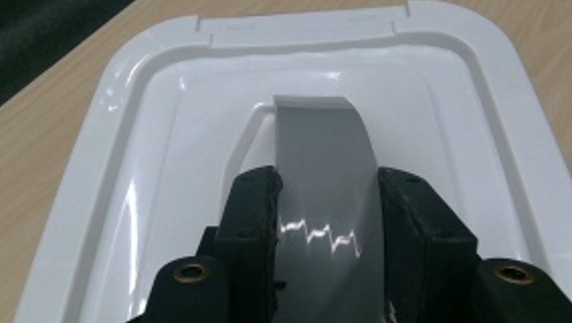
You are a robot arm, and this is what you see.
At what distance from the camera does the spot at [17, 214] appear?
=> Approximately 0.309 m.
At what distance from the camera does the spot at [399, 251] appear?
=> Approximately 0.089 m.
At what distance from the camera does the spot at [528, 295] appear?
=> Approximately 0.067 m.
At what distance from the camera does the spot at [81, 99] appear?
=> Approximately 0.370 m.
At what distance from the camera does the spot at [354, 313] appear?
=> Approximately 0.090 m.
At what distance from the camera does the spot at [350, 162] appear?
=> Approximately 0.116 m.
